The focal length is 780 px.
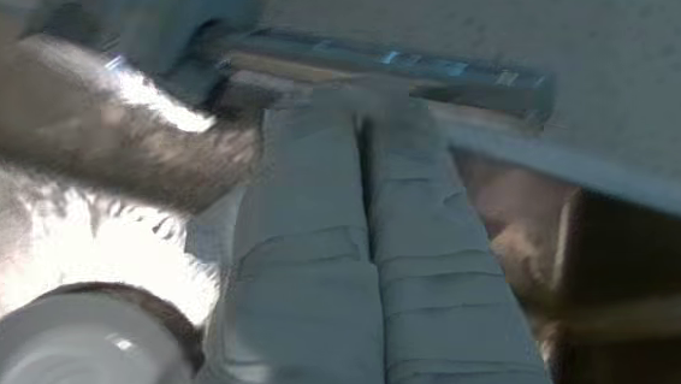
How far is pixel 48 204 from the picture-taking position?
16.73 inches

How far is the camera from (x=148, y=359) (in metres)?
0.419

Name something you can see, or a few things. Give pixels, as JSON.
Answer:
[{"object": "faucet lever", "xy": [388, 71]}]

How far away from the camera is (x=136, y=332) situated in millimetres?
420

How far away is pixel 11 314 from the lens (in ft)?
1.335

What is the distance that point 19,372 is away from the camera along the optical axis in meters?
0.406

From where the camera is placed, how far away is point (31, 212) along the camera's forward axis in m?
0.423

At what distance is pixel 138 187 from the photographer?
43.7 cm

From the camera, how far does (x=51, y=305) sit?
411 millimetres
